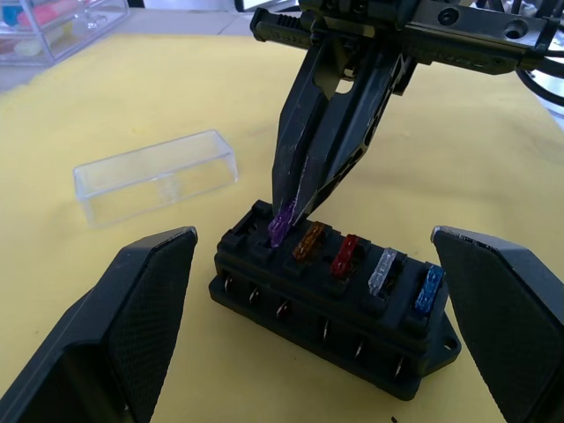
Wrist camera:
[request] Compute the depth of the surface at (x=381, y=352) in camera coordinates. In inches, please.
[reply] 5.4 in.
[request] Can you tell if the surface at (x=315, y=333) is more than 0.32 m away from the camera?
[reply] No.
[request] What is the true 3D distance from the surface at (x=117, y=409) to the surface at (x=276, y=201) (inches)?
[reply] 3.8 in.
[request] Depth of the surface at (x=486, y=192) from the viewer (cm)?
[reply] 22.4 cm.
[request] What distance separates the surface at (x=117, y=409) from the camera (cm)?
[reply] 6.4 cm.
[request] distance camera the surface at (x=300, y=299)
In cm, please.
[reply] 14.3 cm.
